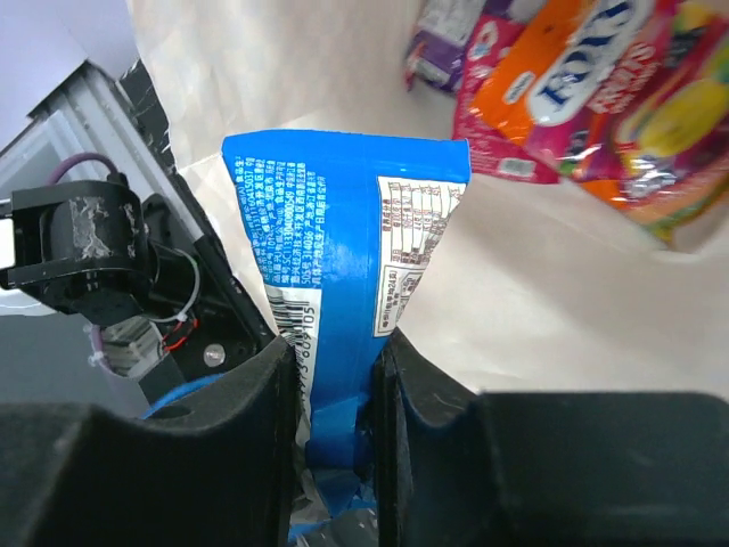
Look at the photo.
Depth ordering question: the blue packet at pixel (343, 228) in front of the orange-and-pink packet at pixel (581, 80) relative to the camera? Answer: yes
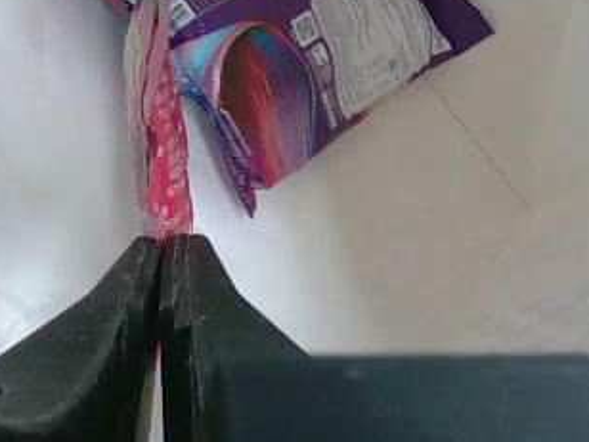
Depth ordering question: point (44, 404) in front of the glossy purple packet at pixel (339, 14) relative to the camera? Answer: yes
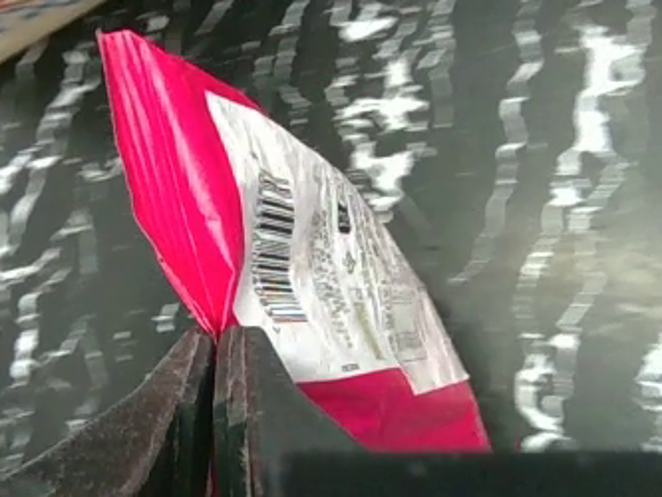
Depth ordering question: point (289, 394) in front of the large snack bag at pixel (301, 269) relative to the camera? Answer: yes
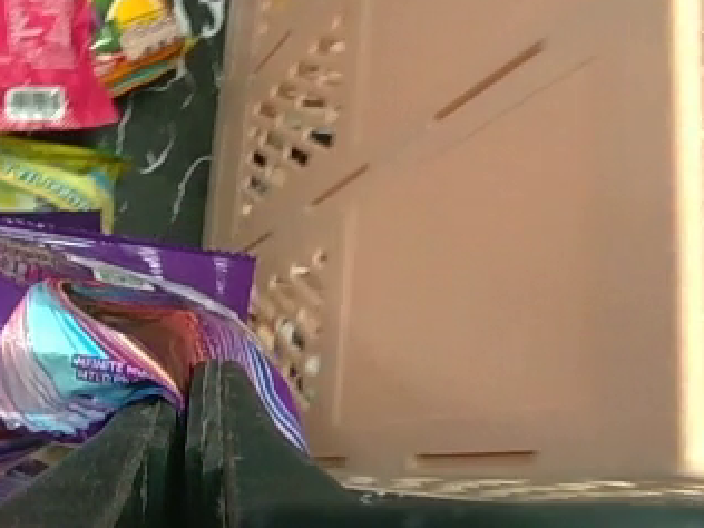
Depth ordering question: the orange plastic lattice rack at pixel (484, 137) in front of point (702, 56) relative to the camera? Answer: no
